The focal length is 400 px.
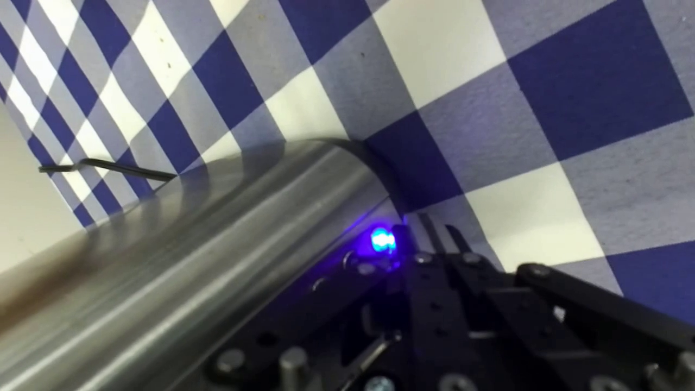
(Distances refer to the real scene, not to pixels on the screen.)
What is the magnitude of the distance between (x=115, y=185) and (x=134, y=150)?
71 mm

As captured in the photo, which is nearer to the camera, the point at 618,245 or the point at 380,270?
the point at 380,270

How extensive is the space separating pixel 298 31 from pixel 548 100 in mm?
120

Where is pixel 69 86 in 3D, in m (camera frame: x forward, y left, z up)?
(0.347, 0.243, 0.096)

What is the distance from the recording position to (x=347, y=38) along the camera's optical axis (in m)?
0.185

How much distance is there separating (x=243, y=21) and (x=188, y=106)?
0.085m

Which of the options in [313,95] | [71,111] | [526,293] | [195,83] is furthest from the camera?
[71,111]

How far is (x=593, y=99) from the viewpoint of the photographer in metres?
0.143

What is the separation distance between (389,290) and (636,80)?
0.357ft

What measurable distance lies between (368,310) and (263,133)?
0.507 feet

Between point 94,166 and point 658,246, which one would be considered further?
point 94,166

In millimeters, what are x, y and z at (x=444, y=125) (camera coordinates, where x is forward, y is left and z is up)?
(177, -43, 32)

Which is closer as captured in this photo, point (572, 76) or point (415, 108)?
point (572, 76)

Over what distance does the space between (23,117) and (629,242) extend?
54.4 centimetres

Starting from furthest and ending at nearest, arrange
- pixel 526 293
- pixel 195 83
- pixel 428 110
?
pixel 195 83 > pixel 428 110 > pixel 526 293

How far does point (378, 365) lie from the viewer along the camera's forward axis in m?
0.084

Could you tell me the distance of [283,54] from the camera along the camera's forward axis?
0.683ft

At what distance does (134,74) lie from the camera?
28.7 cm

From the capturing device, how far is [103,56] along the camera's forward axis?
29.8 cm

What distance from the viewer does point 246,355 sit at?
0.082 metres

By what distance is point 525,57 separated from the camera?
0.488 feet

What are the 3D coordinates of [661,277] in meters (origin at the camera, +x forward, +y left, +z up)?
(0.155, -0.122, -0.031)

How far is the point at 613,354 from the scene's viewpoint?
0.336 feet
